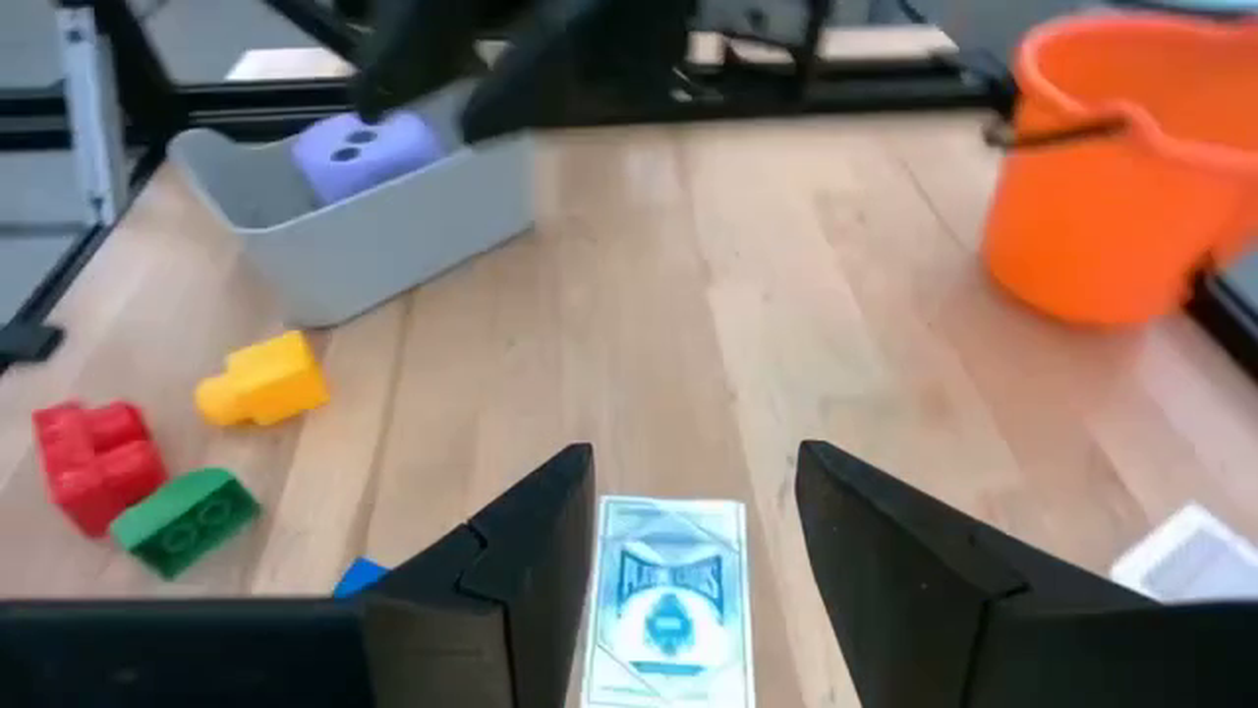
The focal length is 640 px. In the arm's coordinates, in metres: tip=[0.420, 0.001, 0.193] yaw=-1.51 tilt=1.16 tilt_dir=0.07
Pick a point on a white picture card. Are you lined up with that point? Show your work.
White picture card: pixel (669, 589)
Spot straight below the gripper: below the image
Offset right in the image ≈ 0.002 m
Offset up in the image ≈ 0.058 m
Image right, in the arm's axes = (cos(yaw), sin(yaw)) = (cos(-1.51), sin(-1.51)) = (0.061, -0.998)
Image up, in the arm's axes = (-sin(yaw), cos(yaw)) = (0.998, 0.061)
Move = offset right · image right + offset up · image up = 0.002 · (0.061, -0.998) + 0.058 · (0.998, 0.061) = (0.058, 0.002) m
Goal = tip + move = (0.420, 0.001) + (0.058, 0.002) = (0.478, 0.003) m
Distance to move = √(0.058² + 0.002²) = 0.058 m
Lined up (within 0.02 m)? 0.058 ≥ 0.02, so no
